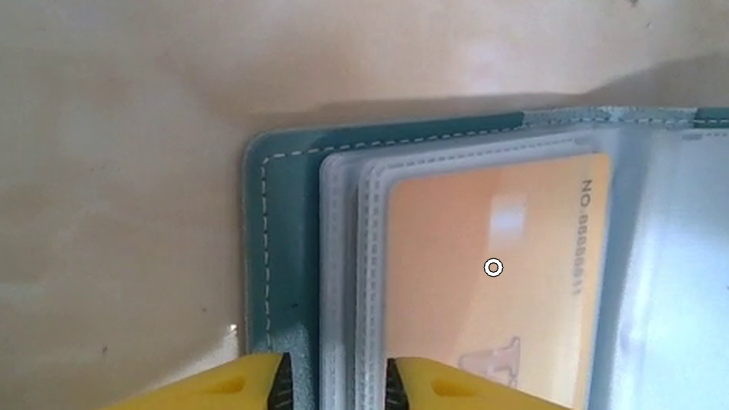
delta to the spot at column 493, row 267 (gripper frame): Right: 0.028 m, up: 0.006 m, forward: 0.022 m.
